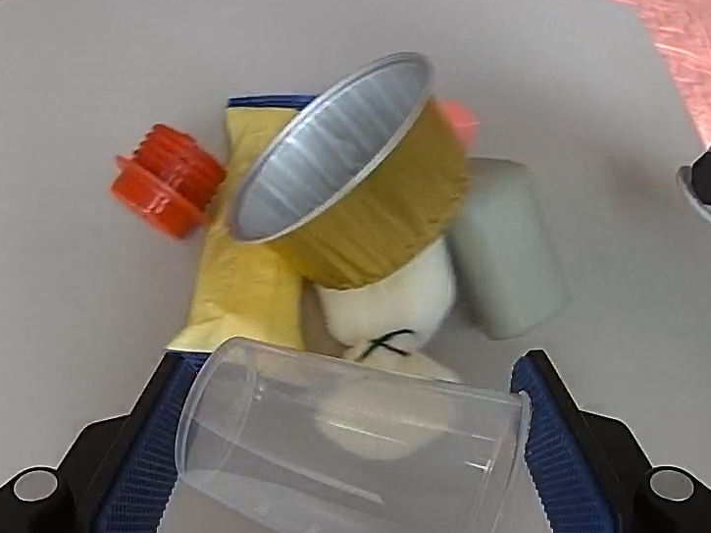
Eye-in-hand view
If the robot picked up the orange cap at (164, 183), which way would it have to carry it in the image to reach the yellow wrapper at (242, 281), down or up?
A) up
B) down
B)
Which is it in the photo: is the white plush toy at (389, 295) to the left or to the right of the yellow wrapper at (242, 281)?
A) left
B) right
B)
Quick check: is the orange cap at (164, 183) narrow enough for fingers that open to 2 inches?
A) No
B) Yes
B)
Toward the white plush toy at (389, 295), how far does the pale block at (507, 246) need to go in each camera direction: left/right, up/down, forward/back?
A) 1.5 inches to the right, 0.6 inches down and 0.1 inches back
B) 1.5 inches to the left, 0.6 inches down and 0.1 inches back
B)
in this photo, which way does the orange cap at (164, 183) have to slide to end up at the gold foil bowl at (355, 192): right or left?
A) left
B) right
B)
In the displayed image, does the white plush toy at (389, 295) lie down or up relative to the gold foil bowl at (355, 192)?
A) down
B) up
A)
